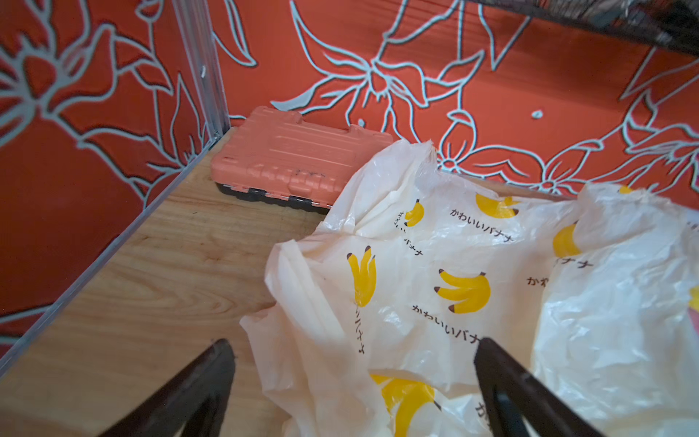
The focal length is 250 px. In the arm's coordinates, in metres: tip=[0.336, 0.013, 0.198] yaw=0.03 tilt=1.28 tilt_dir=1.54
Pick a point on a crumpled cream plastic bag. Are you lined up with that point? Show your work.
Crumpled cream plastic bag: at (435, 272)
Spot straight below the gripper: (318, 427)
Offset right in the image ≈ 0.119 m
Offset up in the image ≈ 0.125 m
Image right, in the arm's axes = (cos(yaw), sin(yaw)) = (cos(0.03), sin(0.03)) = (1.000, 0.030)
Image up, in the arm's axes = (-sin(yaw), cos(yaw)) = (-0.030, 1.000)
Move = offset right * image right + offset up * image up = 0.119 * (1.000, 0.030) + 0.125 * (-0.030, 1.000) = (0.115, 0.129) m
Target = tip + move = (0.336, 0.013) + (0.115, 0.129) = (0.451, 0.142) m
Length of the move = sqrt(0.115^2 + 0.129^2) = 0.173 m
Lined up (within 0.02 m)? 0.173 >= 0.02, so no
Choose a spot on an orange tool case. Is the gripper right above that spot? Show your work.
Orange tool case: at (295, 162)
Spot straight below the gripper: (318, 427)
Offset right in the image ≈ -0.065 m
Offset up in the image ≈ 0.273 m
Image right, in the arm's axes = (cos(yaw), sin(yaw)) = (cos(0.03), sin(0.03)) = (1.000, 0.030)
Image up, in the arm's axes = (-sin(yaw), cos(yaw)) = (-0.030, 1.000)
Move = offset right * image right + offset up * image up = -0.065 * (1.000, 0.030) + 0.273 * (-0.030, 1.000) = (-0.073, 0.271) m
Target = tip + move = (0.336, 0.013) + (-0.073, 0.271) = (0.263, 0.284) m
Length of the move = sqrt((-0.073)^2 + 0.271^2) = 0.281 m
Lined up (within 0.02 m)? 0.281 >= 0.02, so no
